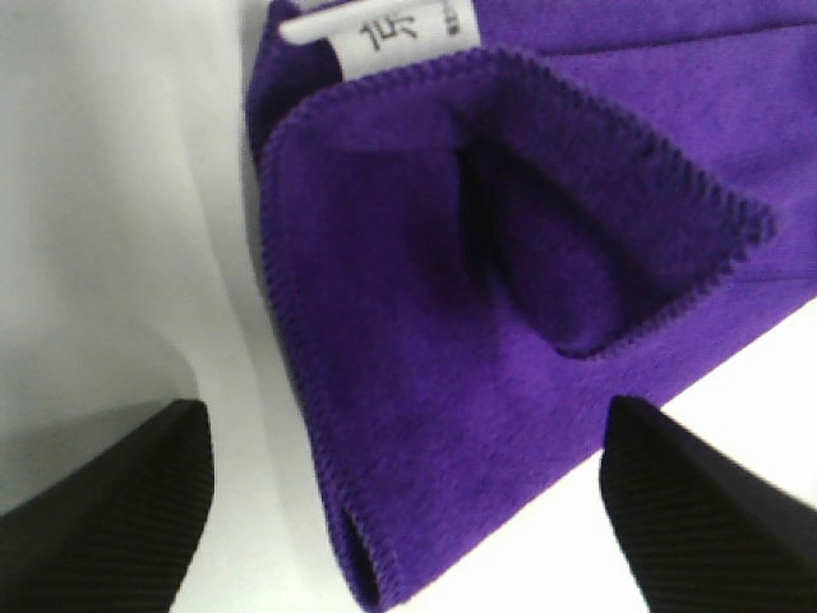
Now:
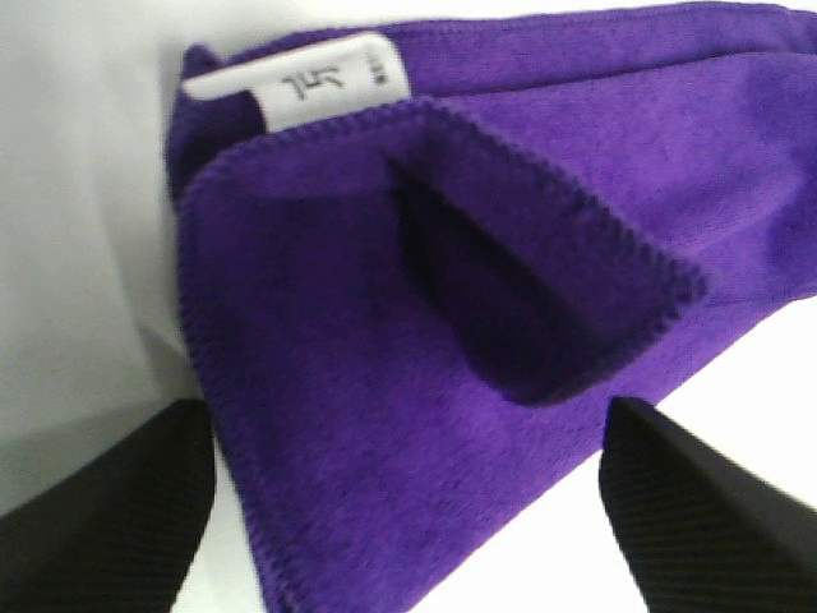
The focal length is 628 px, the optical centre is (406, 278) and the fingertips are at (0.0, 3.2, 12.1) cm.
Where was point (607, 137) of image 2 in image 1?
[662, 105]
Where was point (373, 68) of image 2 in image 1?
[447, 18]
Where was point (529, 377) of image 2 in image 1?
[589, 328]
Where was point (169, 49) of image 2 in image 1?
[251, 6]
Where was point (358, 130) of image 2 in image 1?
[432, 79]
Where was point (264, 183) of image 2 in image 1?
[340, 133]
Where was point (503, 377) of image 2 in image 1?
[563, 328]
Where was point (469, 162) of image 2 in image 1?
[539, 110]
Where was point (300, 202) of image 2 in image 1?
[371, 156]
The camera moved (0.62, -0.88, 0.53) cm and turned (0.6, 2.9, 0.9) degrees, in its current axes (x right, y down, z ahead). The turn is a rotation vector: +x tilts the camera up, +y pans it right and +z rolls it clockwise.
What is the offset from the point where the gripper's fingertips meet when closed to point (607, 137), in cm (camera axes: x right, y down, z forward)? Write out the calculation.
Match in image 1: (662, 105)
Lens distortion: small
Corrected for the turn = (662, 105) rotated by (-0.6, -2.9, -0.9) degrees = (622, 112)
Parallax in y = 112 - 137 = -25 px
Pixels from centre = 112 - 278 = -166 px
Depth = (focal length * move down - pixels from centre * move ahead) / parallax = (628 * (-0.88) - (-166) * 0.53) / (-25) = (-552.64 - (-87.98)) / (-25) = -464.66 / (-25) = 18.6 cm
Right of the camera = (x - centre x) * depth / focal length = (607 - 406) * 18.6 / 628 = 6.0 cm
Down from the camera = (y - centre y) * depth / focal length = (137 - 278) * 18.6 / 628 = -4.2 cm
Offset = (right, down, depth) - fingertips = (6.0, -4.2, 18.6) - (0.0, 3.2, 12.1) = (6.0, -7.4, 6.5) cm
Is that point where the fingertips would close? no
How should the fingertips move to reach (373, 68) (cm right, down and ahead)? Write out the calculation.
Match in image 1: (447, 18)
Lens distortion: small
Corrected for the turn = (447, 18) rotated by (-0.6, -2.9, -0.9) degrees = (411, 26)
Parallax in y = 26 - 68 = -42 px
Pixels from centre = 26 - 278 = -252 px
Depth = (focal length * move down - pixels from centre * move ahead) / parallax = (628 * (-0.88) - (-252) * 0.53) / (-42) = (-552.64 - (-133.56)) / (-42) = -419.08 / (-42) = 10.0 cm
Right of the camera = (x - centre x) * depth / focal length = (373 - 406) * 10.0 / 628 = -0.5 cm
Down from the camera = (y - centre y) * depth / focal length = (68 - 278) * 10.0 / 628 = -3.3 cm
Offset = (right, down, depth) - fingertips = (-0.5, -3.3, 10.0) - (0.0, 3.2, 12.1) = (-0.5, -6.5, -2.1) cm
Is that point where the fingertips would close? no
